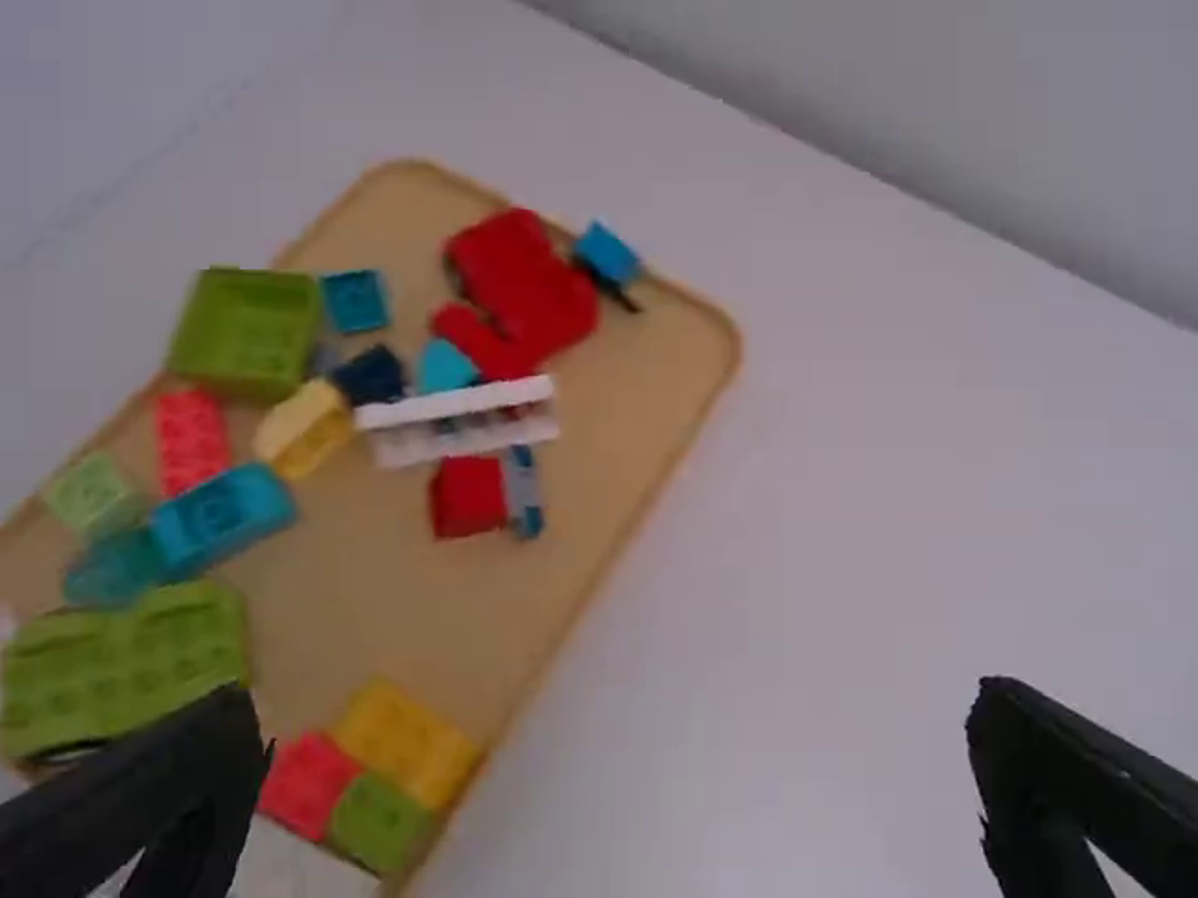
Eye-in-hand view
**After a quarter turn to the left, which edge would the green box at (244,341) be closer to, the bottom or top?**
bottom

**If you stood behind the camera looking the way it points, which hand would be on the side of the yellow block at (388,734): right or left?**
left

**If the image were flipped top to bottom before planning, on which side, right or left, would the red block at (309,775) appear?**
left

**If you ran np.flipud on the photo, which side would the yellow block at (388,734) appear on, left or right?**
left

